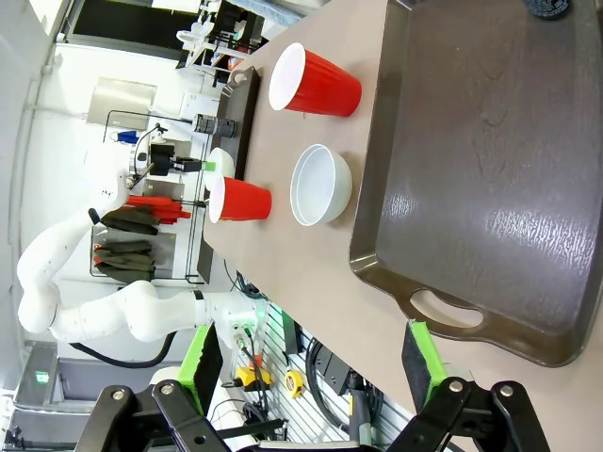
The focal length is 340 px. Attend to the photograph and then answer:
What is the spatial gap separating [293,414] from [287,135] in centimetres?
69.2

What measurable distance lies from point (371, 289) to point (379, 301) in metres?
0.020

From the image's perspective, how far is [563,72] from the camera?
0.675 ft

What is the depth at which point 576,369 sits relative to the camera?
191 millimetres

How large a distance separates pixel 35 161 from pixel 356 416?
15.124 feet

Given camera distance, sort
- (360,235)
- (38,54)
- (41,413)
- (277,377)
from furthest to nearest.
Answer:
(41,413), (38,54), (277,377), (360,235)

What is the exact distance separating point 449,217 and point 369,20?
331 mm

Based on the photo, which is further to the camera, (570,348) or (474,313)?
(474,313)

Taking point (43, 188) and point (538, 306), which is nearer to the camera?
point (538, 306)

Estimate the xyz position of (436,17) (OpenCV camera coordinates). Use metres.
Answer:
(0.161, -0.259, 0.330)

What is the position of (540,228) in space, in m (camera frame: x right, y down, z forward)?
(0.195, -0.004, 0.233)

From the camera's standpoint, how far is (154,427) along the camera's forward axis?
3.41 inches

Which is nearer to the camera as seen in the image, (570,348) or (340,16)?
(570,348)

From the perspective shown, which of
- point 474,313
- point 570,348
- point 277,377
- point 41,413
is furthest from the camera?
point 41,413

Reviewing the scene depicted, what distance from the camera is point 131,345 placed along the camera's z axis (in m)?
4.217

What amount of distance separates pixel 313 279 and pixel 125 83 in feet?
14.467

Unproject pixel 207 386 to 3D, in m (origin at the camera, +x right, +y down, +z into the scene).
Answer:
(-0.034, 0.055, 0.110)

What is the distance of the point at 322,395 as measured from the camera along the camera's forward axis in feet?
2.345

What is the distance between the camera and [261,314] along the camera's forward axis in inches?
39.17

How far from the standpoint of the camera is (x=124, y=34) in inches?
141.59

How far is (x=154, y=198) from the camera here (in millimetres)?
4033

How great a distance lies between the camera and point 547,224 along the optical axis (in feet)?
0.746

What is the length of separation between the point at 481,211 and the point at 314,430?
67.9 cm
